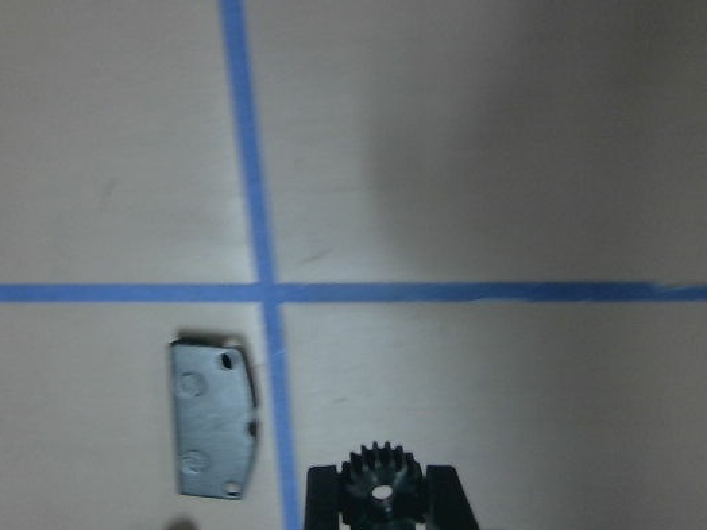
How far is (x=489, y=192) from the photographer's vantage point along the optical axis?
27.7cm

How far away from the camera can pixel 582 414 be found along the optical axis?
1.006ft

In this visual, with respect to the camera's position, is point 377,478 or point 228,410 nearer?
point 377,478

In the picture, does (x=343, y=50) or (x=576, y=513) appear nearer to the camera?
(x=343, y=50)

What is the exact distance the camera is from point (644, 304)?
28.7 centimetres

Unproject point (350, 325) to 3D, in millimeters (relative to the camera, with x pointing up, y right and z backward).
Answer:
(-29, -2, -301)

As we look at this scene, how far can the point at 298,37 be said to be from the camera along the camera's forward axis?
10.35 inches

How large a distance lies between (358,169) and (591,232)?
0.11 metres

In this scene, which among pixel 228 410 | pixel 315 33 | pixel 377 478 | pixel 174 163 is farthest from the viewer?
pixel 228 410

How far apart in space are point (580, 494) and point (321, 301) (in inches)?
6.54

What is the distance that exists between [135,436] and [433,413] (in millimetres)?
159

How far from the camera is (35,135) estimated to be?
0.28m

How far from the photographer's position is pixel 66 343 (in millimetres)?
316

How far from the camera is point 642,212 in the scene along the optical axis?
27.5cm

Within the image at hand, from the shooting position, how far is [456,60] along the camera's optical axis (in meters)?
0.26

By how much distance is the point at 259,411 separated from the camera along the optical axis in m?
0.32

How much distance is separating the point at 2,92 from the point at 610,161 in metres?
0.27

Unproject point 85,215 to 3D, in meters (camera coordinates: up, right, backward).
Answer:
(0.024, -0.127, -0.294)

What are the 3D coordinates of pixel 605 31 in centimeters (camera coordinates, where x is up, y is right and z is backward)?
(9.3, 10.0, -25.4)

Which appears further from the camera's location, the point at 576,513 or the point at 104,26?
the point at 576,513

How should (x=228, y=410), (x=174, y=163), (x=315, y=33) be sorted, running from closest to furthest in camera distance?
(x=315, y=33), (x=174, y=163), (x=228, y=410)

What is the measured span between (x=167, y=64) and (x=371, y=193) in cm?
10.5
